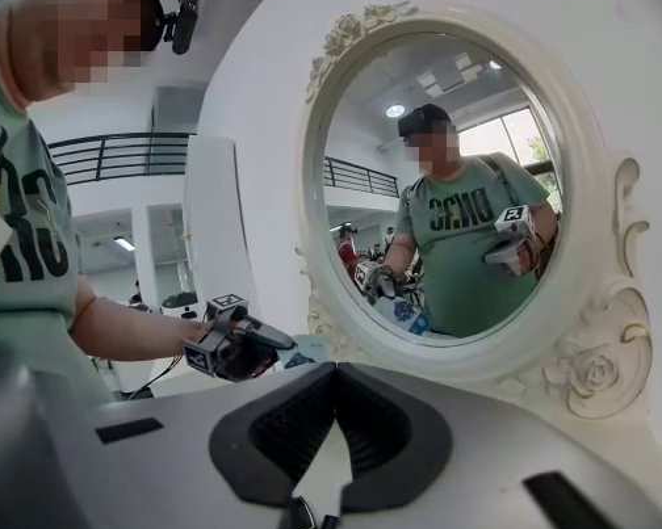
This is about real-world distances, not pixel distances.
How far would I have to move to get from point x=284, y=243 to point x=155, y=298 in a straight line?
approx. 284.6cm
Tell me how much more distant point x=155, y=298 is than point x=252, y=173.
approx. 142.2cm
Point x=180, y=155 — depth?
approx. 279.9cm
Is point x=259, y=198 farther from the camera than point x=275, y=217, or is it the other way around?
point x=259, y=198
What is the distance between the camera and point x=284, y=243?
approx. 63.6cm
